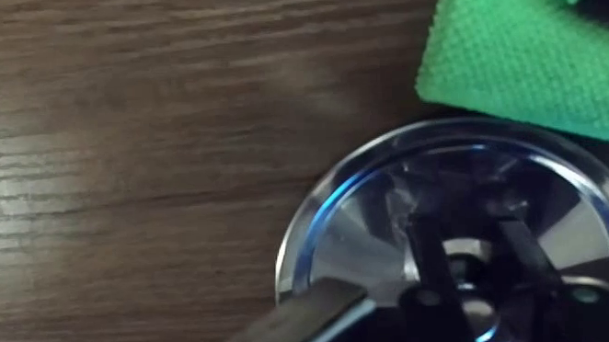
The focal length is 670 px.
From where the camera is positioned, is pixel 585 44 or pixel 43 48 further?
pixel 43 48

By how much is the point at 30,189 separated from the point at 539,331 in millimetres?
136

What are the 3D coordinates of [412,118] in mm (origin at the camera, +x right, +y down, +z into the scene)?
(27, -13, 166)

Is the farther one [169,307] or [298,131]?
[169,307]

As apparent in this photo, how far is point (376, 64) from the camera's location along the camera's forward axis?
0.163 meters

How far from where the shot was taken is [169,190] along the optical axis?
0.603 ft

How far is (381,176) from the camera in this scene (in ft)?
0.549

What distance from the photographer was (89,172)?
0.606 feet

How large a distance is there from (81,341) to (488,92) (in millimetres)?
141

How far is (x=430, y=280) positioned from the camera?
0.443 ft

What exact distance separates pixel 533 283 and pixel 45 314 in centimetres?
14.2

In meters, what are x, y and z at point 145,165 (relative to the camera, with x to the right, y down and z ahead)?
(-0.041, -0.001, 0.182)

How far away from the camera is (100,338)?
0.673 ft

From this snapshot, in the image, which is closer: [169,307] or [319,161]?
[319,161]

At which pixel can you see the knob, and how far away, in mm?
[478,314], 123 mm

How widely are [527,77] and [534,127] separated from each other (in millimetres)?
24

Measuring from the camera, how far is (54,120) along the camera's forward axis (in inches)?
7.11

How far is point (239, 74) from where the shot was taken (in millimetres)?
169
